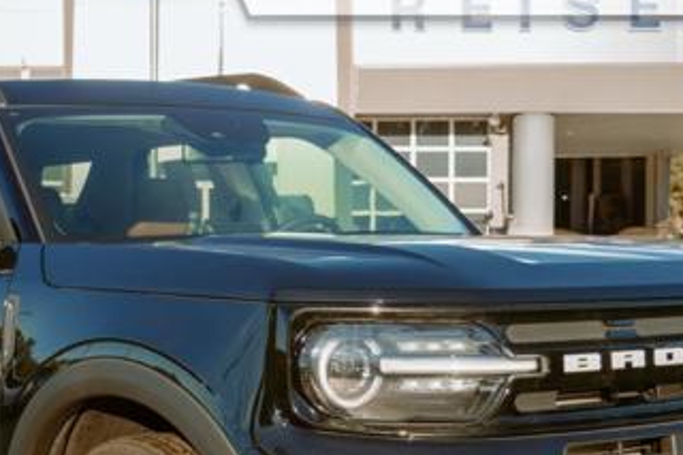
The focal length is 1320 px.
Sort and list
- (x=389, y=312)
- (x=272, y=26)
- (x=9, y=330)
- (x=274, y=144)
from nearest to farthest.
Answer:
1. (x=389, y=312)
2. (x=9, y=330)
3. (x=274, y=144)
4. (x=272, y=26)

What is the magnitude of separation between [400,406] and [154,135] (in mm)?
1817

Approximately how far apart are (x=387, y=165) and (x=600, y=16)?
27.4 m

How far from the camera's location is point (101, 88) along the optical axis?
15.5ft

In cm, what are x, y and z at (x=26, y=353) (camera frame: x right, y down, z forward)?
(-92, 37, 382)

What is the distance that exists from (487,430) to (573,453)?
0.78 feet

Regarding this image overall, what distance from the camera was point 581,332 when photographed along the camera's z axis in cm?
332

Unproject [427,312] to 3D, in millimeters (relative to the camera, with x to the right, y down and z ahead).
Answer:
(204, 203, 3143)

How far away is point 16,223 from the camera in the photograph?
4069 mm

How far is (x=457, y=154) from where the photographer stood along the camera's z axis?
32.8 metres

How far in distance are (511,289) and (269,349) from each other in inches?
23.7

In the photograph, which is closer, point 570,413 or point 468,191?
point 570,413

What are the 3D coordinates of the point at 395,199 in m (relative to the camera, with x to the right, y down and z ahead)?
(0.21, -0.10, 5.06)

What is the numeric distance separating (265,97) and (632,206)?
5219 centimetres

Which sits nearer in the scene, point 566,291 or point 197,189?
point 566,291

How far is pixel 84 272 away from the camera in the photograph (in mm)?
3744

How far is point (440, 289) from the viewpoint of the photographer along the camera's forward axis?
317 centimetres

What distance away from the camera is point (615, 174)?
5743 centimetres

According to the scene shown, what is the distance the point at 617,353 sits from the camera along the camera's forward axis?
3.35 metres

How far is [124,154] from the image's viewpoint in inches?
176

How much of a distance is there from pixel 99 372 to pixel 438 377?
0.98m

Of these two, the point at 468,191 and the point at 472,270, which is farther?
the point at 468,191

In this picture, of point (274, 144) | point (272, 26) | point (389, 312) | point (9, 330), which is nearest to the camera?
point (389, 312)
